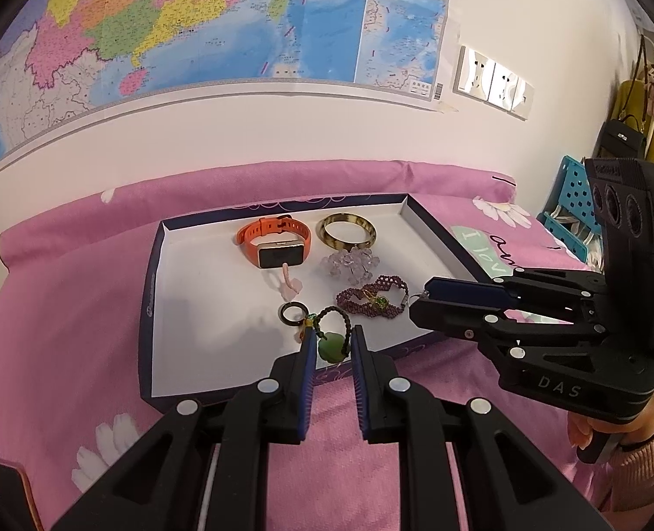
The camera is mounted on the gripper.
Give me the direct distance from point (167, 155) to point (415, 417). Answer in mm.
354mm.
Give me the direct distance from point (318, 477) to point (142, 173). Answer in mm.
367mm.
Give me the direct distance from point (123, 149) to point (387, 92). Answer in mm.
360mm.
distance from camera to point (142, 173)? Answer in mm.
268mm.
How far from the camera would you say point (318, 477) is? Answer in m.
0.122m.
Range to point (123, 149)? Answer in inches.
9.3in.
